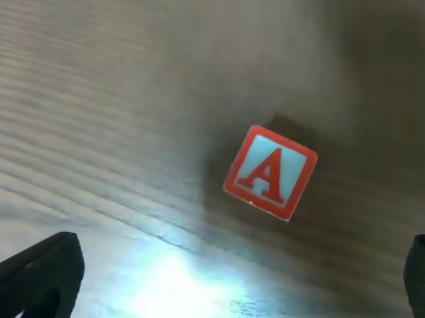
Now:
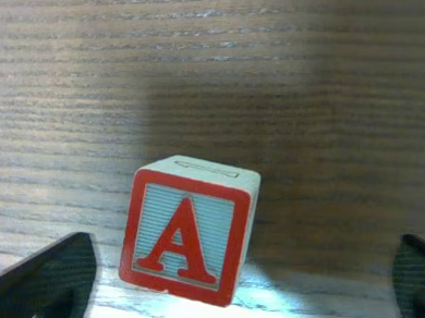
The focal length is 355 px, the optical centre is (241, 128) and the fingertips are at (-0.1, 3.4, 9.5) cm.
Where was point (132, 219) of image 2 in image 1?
[242, 154]
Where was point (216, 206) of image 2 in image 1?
[295, 157]
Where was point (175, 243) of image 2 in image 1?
[265, 174]
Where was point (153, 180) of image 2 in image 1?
[260, 133]
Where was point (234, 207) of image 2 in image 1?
[306, 160]
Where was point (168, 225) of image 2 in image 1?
[263, 162]
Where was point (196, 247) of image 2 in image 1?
[277, 179]
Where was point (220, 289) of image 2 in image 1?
[285, 207]
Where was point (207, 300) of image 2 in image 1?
[276, 213]
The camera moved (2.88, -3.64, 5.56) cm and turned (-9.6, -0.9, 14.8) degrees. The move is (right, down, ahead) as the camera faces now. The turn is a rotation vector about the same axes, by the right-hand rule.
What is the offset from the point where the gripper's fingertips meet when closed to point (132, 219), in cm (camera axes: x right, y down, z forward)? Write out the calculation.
In image 1: (242, 154)
Lens distortion: small
Without the rotation = (242, 154) rotated by (9.6, 0.9, -14.8) degrees = (246, 93)
Parallax in y = 93 - 219 = -126 px
Pixels from centre = 93 - 128 = -35 px
Depth = (focal length × move down - pixels from centre × move ahead) / parallax = (355 × (-3.64) - (-35) × 5.56) / (-126) = (-1292.2 - (-194.6)) / (-126) = -1097.6 / (-126) = 8.7 cm
Right of the camera = (x - centre x) × depth / focal length = (132 - 241) × 8.7 / 355 = -2.7 cm
Down from the camera = (y - centre y) × depth / focal length = (219 - 128) × 8.7 / 355 = 2.2 cm
From the fingertips = (right, down, depth) - fingertips = (-2.7, 2.2, 8.7) - (-0.1, 3.4, 9.5) = (-2.6, -1.2, -0.8) cm
Between the fingers? maybe
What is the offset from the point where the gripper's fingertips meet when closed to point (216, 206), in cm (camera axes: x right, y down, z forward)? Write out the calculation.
In image 1: (295, 157)
Lens distortion: small
Without the rotation = (295, 157) rotated by (9.6, 0.9, -14.8) degrees = (299, 82)
Parallax in y = 82 - 206 = -124 px
Pixels from centre = 82 - 128 = -46 px
Depth = (focal length × move down - pixels from centre × move ahead) / parallax = (355 × (-3.64) - (-46) × 5.56) / (-124) = (-1292.2 - (-255.76)) / (-124) = -1036.44 / (-124) = 8.4 cm
Right of the camera = (x - centre x) × depth / focal length = (216 - 241) × 8.4 / 355 = -0.6 cm
Down from the camera = (y - centre y) × depth / focal length = (206 - 128) × 8.4 / 355 = 1.8 cm
From the fingertips = (right, down, depth) - fingertips = (-0.6, 1.8, 8.4) - (-0.1, 3.4, 9.5) = (-0.5, -1.6, -1.1) cm
Between the fingers? no
